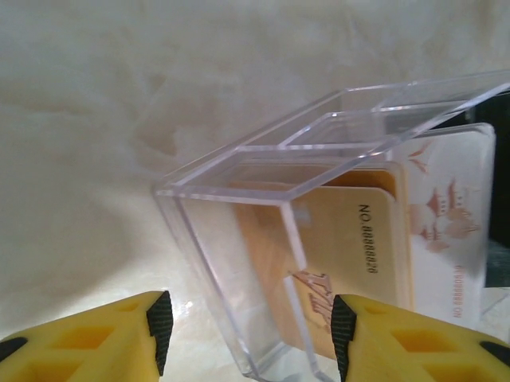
Suppose the arm on whichever side of the frame is closer handles the orange-yellow plastic card @ (351, 239). Is that the right-side arm?
Options: yes | no
yes
If the robot kept only the left half of the image, would the orange-yellow plastic card @ (351, 239) still be visible?
Options: yes | no
no
